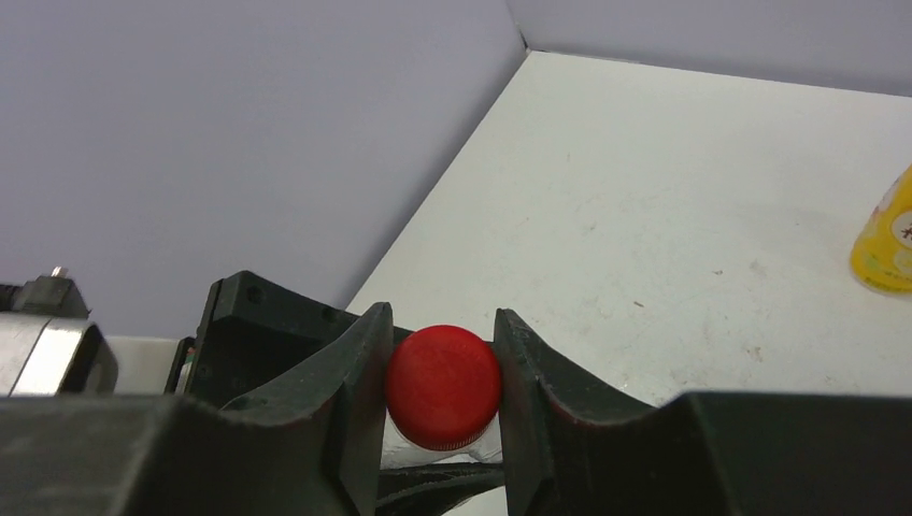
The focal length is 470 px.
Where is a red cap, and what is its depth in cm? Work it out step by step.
Location: (441, 370)
Endpoints: (443, 326), (443, 449)
Apparent size = 449 - 326 = 123 px
Physical size: about 3.0 cm
Distance from the camera = focal length * physical size / apparent size = 470 * 3.0 / 123 = 11.5 cm
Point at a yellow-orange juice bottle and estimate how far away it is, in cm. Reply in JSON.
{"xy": [882, 252], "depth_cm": 40.8}
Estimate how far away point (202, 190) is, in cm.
54.8
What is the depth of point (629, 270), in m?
0.575
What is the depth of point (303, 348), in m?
0.194
